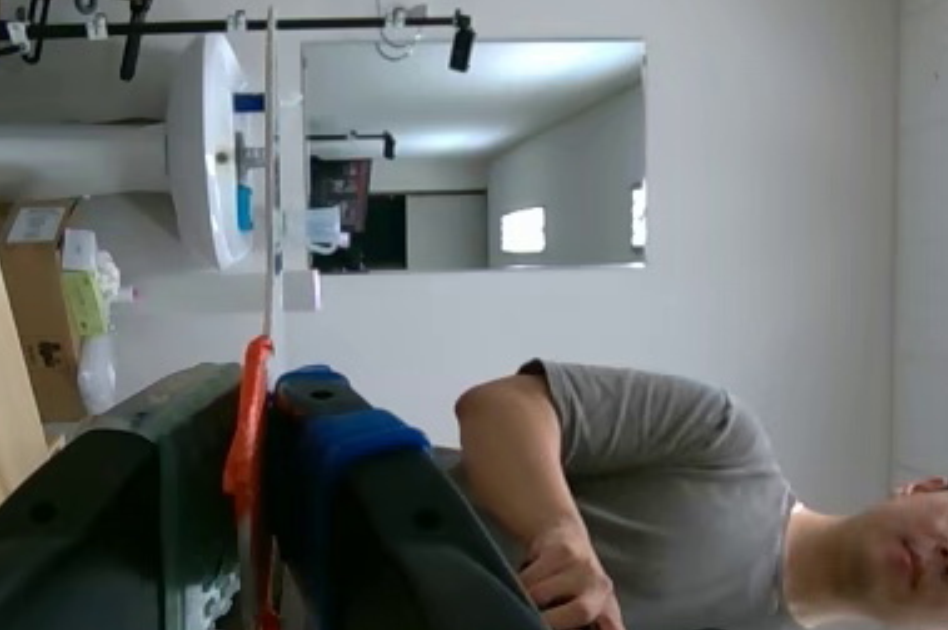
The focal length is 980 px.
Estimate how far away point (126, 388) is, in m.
2.366
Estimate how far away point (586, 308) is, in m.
2.505
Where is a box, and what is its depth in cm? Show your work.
Pixel: (31, 236)
Edges: (36, 201), (46, 421)
Size in the image = √((46 - 36)² + (421 - 201)²) = 220 px
Actual size ≈ 49.1 cm
Distance from the camera = focal length × actual size / size in the image = 980 × 49.1 / 220 = 218.7 cm
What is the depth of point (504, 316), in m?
2.507
